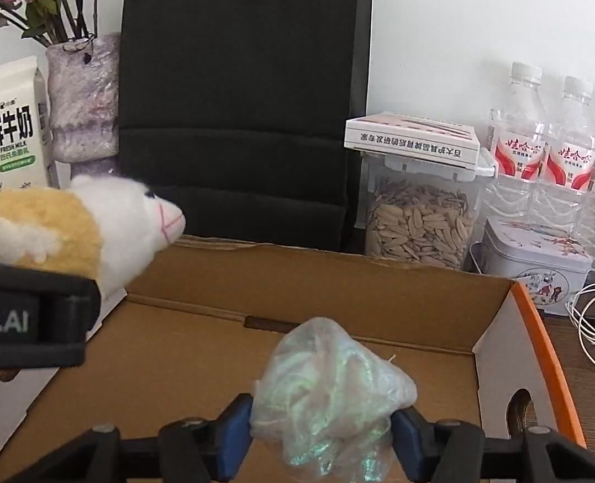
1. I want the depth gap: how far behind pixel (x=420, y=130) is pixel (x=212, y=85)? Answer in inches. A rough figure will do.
4 in
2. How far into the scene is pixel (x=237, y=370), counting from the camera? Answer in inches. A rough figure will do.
11 in
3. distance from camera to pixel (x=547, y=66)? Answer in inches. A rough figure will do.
14 in
